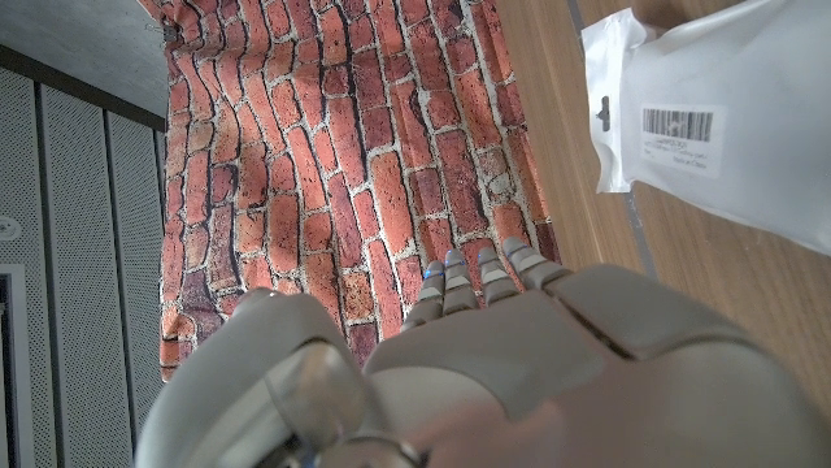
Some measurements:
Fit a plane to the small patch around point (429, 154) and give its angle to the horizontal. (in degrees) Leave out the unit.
79
